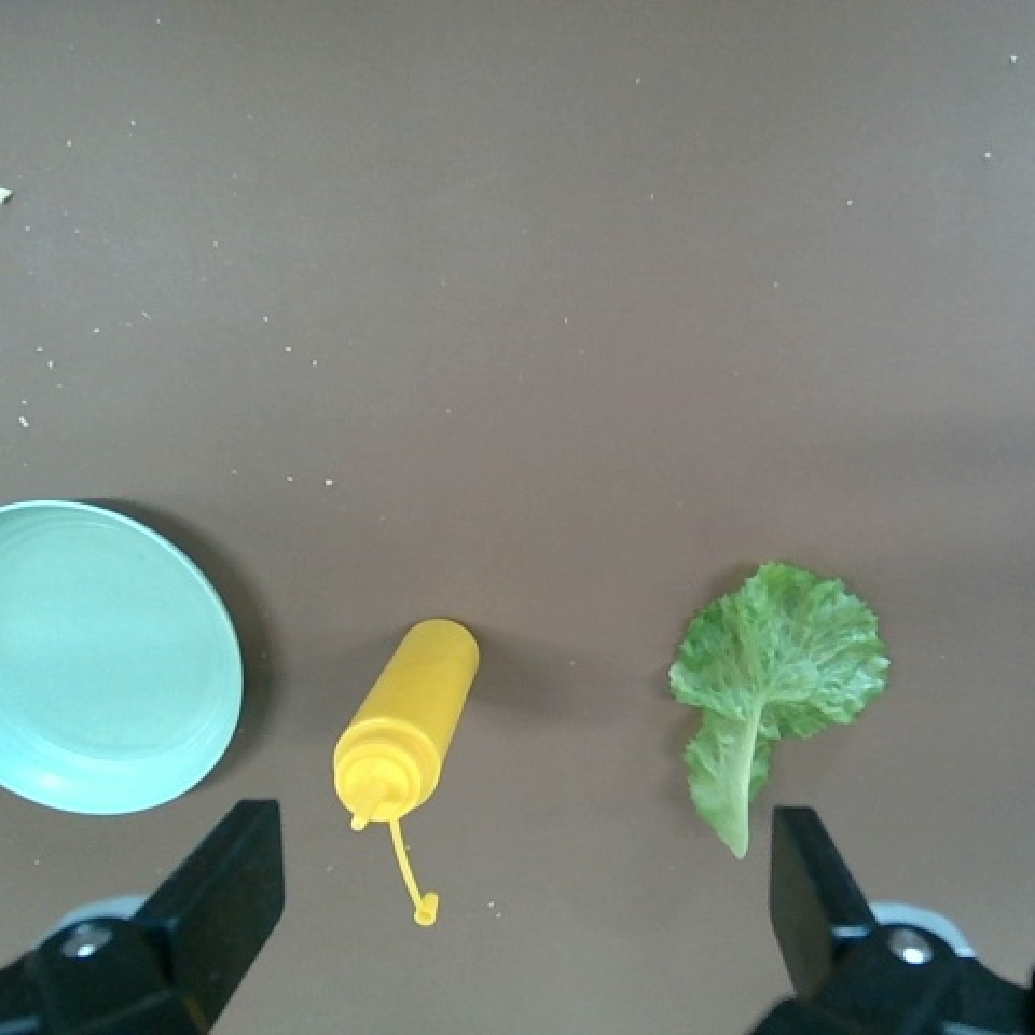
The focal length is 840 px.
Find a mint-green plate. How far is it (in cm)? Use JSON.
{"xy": [74, 647], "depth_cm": 50.4}
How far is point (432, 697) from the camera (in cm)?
39.9
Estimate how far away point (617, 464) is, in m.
0.470
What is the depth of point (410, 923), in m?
0.551
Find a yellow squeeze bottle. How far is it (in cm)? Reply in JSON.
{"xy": [395, 742], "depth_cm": 35.8}
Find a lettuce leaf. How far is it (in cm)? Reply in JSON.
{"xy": [783, 658], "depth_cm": 47.8}
